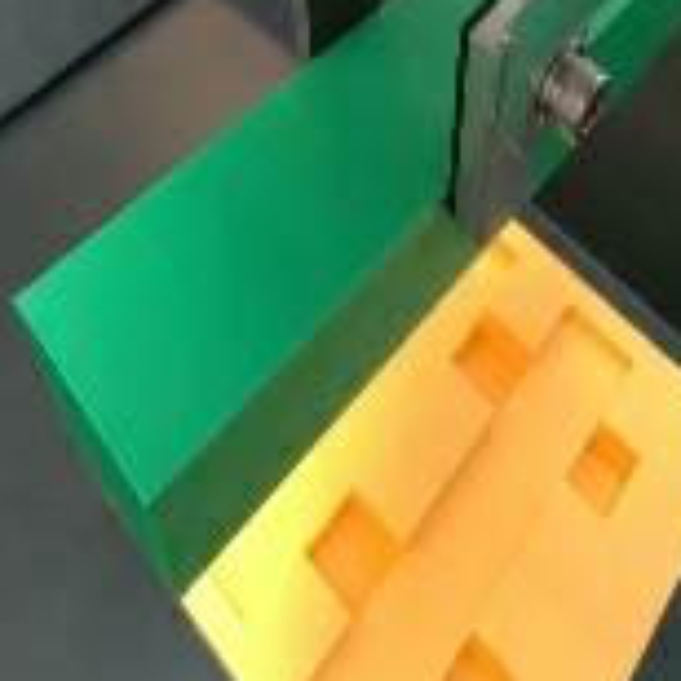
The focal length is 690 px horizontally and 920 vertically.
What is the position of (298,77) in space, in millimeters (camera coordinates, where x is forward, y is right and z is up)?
(139, -9, 40)

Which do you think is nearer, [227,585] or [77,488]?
[227,585]

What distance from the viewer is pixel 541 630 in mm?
300

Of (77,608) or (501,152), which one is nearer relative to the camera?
(501,152)

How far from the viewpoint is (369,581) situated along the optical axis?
33.2cm

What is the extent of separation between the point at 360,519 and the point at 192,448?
245 millimetres

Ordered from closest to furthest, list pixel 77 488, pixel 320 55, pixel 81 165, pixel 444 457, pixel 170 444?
pixel 170 444 < pixel 320 55 < pixel 444 457 < pixel 77 488 < pixel 81 165

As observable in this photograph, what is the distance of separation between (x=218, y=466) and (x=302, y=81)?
6.1 centimetres

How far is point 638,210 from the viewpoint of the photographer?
1.304 ft

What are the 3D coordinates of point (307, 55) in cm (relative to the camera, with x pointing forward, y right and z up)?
(14.3, -0.7, 4.5)

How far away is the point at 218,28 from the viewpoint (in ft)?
1.722

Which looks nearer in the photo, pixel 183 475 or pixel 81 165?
pixel 183 475

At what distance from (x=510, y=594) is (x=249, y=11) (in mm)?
389

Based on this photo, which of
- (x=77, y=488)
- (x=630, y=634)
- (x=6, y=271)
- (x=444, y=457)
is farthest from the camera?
(x=6, y=271)

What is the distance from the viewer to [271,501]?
333 mm

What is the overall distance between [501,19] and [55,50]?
470 mm

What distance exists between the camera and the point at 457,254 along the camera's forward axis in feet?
0.494

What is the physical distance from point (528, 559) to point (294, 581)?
0.104 m

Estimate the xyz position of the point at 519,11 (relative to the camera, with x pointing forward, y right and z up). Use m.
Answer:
(0.103, 0.028, 0.038)

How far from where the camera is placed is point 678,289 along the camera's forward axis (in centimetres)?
40.2

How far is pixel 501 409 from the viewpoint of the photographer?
0.353 metres

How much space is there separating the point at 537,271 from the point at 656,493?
10.5 cm

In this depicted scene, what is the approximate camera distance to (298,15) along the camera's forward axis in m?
0.139
